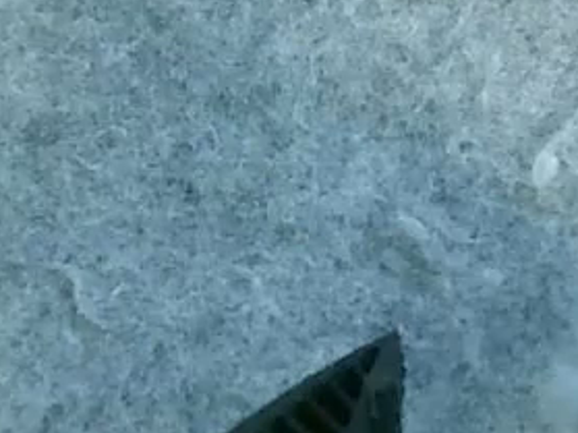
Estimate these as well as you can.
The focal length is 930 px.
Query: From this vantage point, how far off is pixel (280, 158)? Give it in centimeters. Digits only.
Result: 14
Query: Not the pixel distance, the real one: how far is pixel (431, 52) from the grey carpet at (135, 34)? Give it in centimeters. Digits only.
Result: 5
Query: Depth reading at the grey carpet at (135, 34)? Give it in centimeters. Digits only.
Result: 15
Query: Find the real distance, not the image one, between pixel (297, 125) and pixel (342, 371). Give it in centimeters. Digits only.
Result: 4
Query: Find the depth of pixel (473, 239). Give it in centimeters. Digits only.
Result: 13
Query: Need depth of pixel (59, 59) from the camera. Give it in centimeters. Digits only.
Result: 16
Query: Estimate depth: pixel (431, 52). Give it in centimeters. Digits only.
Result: 14
